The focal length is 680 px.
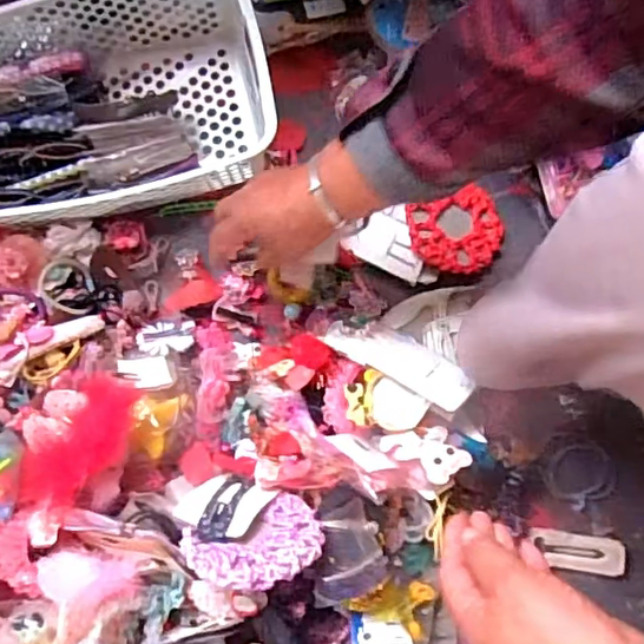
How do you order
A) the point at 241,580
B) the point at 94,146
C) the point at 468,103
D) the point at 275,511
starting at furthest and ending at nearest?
the point at 94,146 > the point at 275,511 > the point at 241,580 > the point at 468,103

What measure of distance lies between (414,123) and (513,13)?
0.081 metres

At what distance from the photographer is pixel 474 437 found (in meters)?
0.573

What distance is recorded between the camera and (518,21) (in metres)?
0.347

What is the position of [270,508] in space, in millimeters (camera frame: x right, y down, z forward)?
(-40, 138, 520)

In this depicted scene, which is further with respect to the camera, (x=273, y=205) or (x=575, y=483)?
(x=575, y=483)

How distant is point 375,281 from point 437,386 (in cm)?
12.8

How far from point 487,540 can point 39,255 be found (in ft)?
1.477

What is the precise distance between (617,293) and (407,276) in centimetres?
38.2

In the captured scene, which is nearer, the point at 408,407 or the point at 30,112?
the point at 408,407

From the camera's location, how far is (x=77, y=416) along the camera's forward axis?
0.499 metres

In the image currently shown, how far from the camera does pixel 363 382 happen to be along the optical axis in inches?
22.18

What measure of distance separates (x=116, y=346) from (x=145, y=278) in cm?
7.3

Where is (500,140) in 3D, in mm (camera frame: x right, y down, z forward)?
(100, -103, 391)

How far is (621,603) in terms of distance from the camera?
0.605m

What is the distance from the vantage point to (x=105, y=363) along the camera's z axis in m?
0.578

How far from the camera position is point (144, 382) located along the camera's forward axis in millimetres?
566

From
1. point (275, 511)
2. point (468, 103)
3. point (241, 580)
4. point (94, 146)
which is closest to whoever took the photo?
point (468, 103)

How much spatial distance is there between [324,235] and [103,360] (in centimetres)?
23.1

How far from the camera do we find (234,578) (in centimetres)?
45.1

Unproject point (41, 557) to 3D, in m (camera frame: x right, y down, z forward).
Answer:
(-0.208, 0.173, 0.503)

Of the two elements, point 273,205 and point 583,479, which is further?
point 583,479

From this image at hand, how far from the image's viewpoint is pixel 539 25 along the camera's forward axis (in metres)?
0.341
